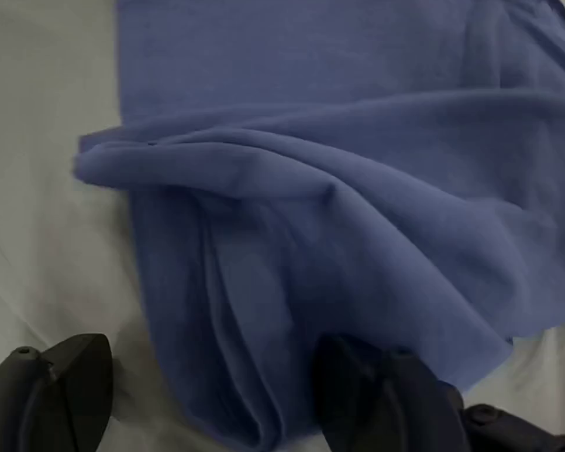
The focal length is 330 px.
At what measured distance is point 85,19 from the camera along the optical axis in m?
0.16

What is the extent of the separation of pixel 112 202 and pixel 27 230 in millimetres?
36

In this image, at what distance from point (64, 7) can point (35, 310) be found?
0.21m

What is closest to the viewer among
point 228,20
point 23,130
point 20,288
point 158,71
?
point 20,288

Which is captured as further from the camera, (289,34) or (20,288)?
(289,34)

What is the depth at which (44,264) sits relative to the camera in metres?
0.10

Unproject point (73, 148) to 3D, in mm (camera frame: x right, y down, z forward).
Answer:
(-88, -32, 119)

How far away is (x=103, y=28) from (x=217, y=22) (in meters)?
0.07

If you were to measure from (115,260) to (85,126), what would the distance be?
0.07 meters

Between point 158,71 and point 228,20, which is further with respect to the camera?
point 228,20

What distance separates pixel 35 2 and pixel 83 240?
0.735ft

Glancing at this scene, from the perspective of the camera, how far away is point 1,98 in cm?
12.4

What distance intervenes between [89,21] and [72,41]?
0.082ft

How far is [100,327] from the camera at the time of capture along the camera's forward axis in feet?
0.31

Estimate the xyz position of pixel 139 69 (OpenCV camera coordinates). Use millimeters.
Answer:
(-72, -81, 148)

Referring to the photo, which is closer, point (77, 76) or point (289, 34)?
point (77, 76)

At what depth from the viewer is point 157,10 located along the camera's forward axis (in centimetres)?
17.4

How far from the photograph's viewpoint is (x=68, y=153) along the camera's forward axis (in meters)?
0.12

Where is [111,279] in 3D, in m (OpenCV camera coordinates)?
(-0.057, 0.019, 0.102)

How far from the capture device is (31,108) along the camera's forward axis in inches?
4.88

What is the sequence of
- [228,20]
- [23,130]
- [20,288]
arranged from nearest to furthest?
[20,288] → [23,130] → [228,20]

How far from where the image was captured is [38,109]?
0.12 metres

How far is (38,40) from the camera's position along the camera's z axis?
14.8cm
